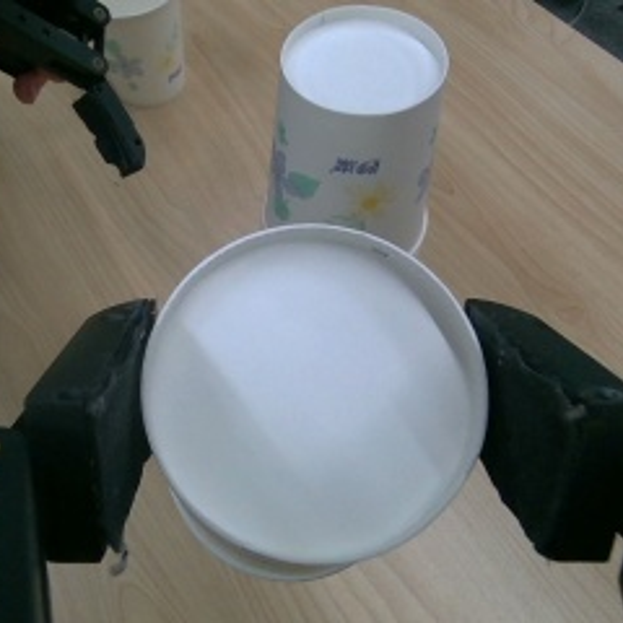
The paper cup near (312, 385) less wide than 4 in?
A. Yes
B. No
A
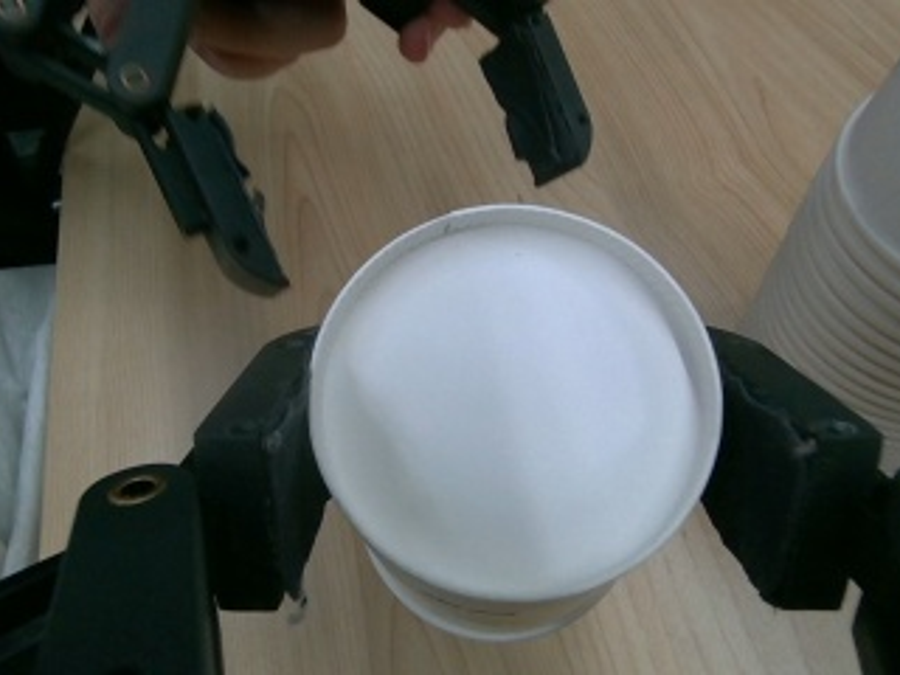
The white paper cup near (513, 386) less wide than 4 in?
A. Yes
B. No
A
